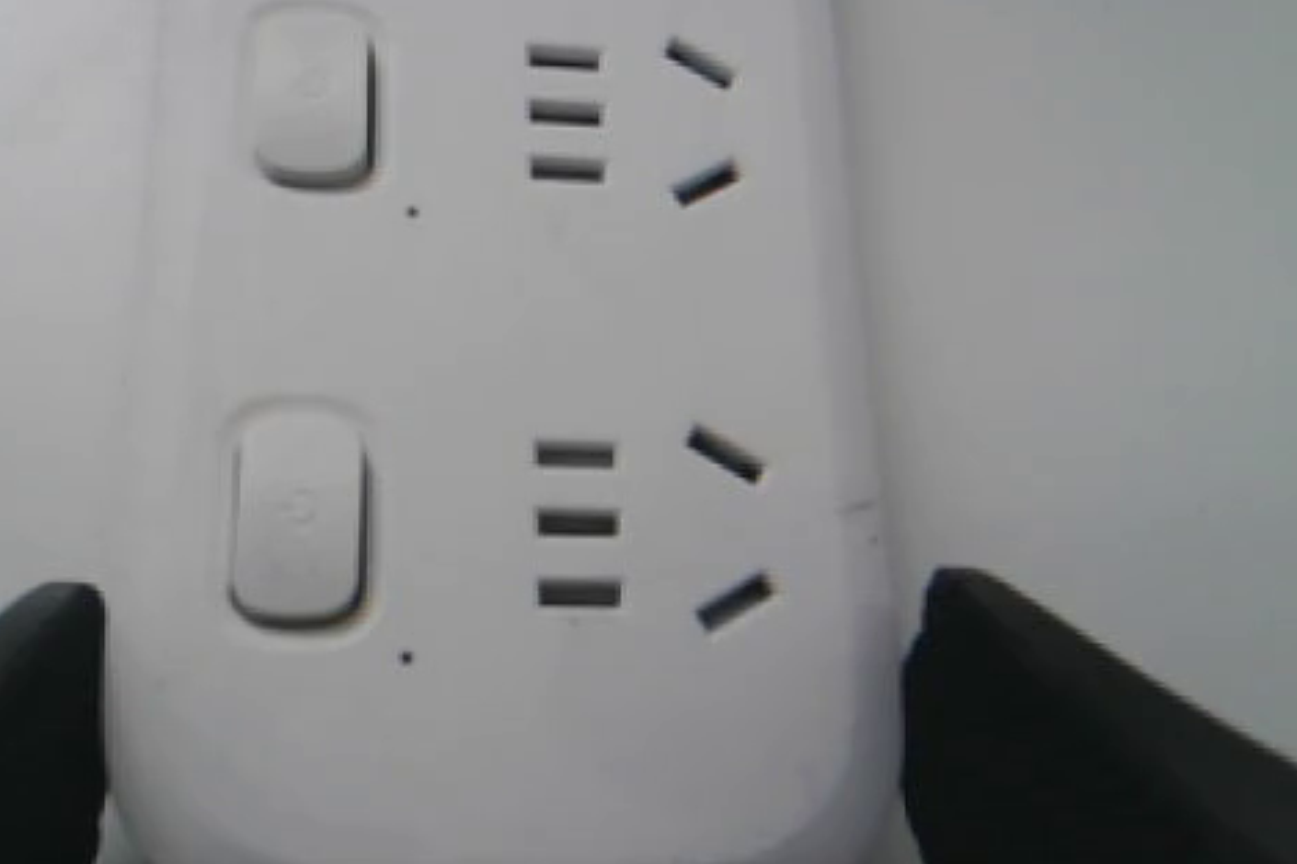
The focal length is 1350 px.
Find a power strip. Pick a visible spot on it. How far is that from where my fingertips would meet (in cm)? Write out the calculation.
Where the fingertips would meet: at (516, 730), depth: about 12.0 cm
Power strip: at (498, 603), depth: about 11.8 cm
Ahead = object depth - fingertip depth = 11.8 - 12.0 = -0.2 cm
Right of the fingertips: about -0.2 cm
Down from the fingertips: about -1.1 cm
Total distance = sqrt(ahead^2 + right^2 + down^2) = sqrt((-0.2)^2 + (-0.2)^2 + (-1.1)^2) = 1.1 cm
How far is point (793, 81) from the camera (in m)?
0.141
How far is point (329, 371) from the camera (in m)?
0.123
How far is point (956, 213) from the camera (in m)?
0.173
